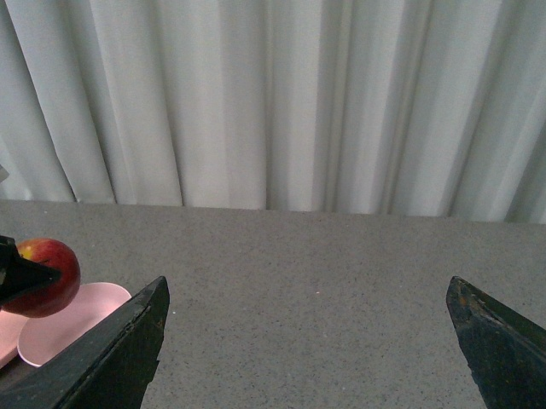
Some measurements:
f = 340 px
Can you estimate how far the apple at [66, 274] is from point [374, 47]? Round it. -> I'd say 54 cm.
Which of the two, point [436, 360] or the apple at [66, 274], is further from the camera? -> It would be point [436, 360].
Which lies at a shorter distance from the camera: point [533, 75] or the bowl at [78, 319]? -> The bowl at [78, 319].
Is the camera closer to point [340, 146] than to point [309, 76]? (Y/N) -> N
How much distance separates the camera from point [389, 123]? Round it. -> The camera is 61 cm from point [389, 123].
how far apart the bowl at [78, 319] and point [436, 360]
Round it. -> Approximately 44 cm.
